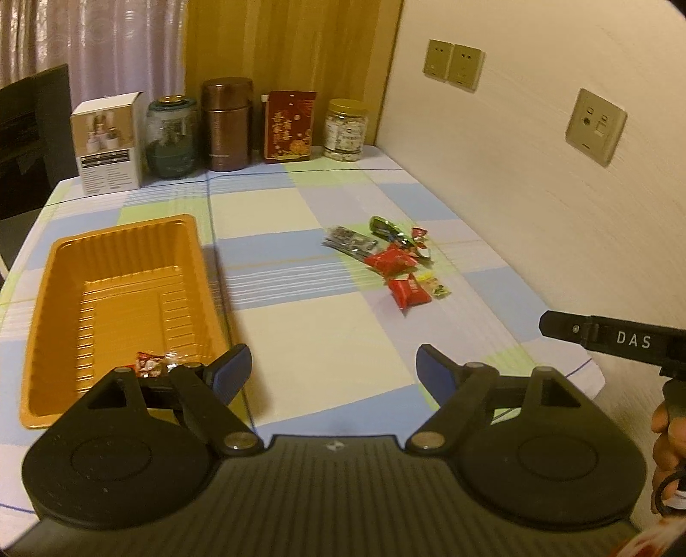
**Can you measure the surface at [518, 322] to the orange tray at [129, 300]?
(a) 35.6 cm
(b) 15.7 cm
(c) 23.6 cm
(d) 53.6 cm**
d

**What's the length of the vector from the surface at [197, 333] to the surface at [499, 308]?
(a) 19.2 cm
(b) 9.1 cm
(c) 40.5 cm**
c

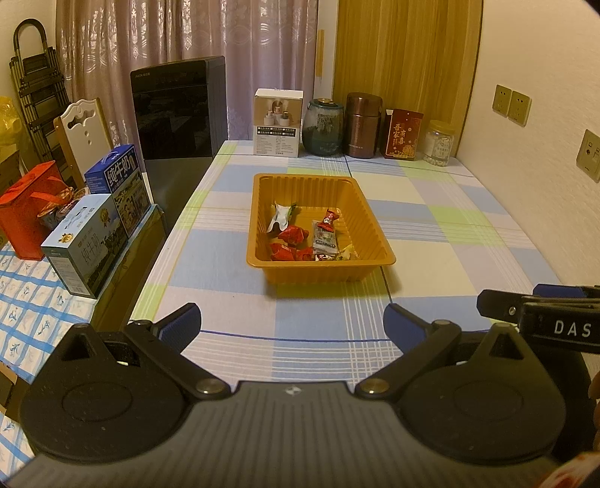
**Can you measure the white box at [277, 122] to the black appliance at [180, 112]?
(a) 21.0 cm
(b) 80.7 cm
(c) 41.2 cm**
c

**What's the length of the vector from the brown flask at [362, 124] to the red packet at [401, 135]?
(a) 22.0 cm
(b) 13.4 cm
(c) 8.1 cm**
b

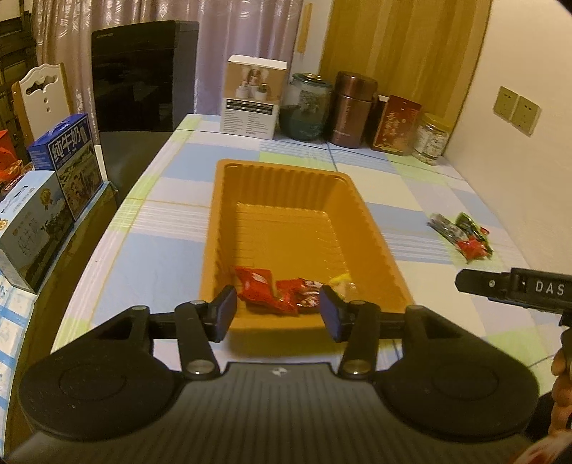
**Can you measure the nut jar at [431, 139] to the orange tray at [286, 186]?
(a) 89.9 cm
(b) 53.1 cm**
b

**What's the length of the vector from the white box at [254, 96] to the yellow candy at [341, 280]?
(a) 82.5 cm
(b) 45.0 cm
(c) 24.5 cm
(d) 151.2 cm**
b

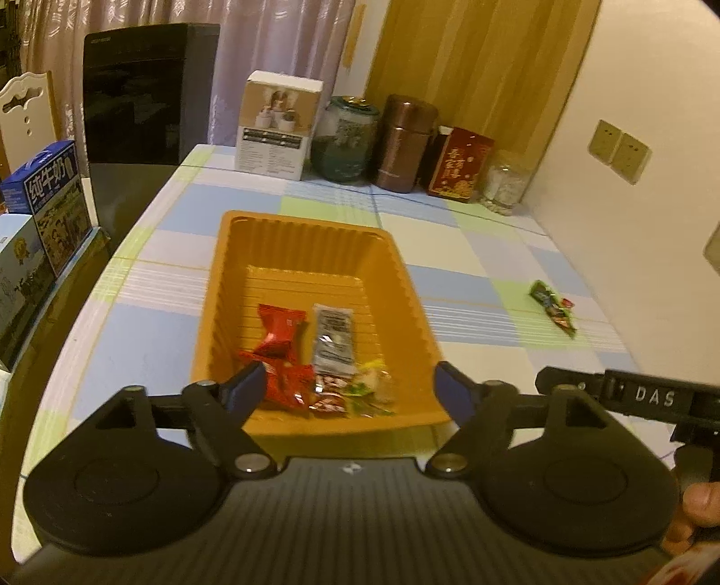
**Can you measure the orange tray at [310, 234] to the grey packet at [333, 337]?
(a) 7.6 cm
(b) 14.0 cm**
b

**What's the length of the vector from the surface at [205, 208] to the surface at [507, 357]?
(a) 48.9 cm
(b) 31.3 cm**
a

